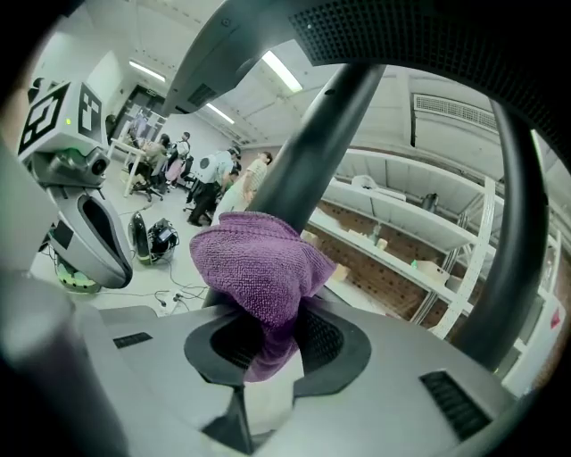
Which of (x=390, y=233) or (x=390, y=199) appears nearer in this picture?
(x=390, y=199)

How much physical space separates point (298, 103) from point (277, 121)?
3.403 feet

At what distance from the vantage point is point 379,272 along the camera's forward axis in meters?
1.321

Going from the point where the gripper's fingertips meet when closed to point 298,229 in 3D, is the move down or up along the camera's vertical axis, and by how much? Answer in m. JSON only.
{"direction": "up", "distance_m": 0.053}

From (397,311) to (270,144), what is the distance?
453.5 centimetres

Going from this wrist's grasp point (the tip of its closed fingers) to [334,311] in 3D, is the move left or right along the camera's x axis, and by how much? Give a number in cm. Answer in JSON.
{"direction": "right", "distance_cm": 3.9}

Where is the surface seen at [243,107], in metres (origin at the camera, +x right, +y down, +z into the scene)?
(-1.043, -3.244, 2.801)

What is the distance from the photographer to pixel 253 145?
4.227 m

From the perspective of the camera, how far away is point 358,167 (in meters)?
1.450

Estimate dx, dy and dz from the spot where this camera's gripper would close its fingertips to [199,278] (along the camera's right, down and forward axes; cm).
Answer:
(-77.2, 41.1, 101.1)

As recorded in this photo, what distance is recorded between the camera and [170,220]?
1773mm

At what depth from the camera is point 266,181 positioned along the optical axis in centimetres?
11.1

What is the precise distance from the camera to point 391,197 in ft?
2.986

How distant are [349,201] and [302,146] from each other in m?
1.676

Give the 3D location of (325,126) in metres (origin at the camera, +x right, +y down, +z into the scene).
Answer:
(0.034, -0.081, 0.089)

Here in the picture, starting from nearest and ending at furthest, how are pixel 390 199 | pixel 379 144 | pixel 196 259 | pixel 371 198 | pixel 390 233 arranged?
pixel 196 259, pixel 390 199, pixel 371 198, pixel 390 233, pixel 379 144

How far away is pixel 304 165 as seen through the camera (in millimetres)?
92

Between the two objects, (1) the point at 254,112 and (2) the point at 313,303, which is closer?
(2) the point at 313,303

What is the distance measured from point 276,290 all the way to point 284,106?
312.5 centimetres

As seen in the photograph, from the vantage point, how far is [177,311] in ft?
2.263

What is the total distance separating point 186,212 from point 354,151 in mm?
3035

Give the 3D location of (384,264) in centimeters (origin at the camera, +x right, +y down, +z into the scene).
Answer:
(115.5, 39.5, 128.9)

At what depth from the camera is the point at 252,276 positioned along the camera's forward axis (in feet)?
0.237

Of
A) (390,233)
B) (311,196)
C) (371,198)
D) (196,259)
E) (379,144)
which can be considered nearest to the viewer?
(196,259)

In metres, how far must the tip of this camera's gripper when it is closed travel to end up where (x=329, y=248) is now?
1.827

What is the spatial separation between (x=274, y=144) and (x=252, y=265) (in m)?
4.208
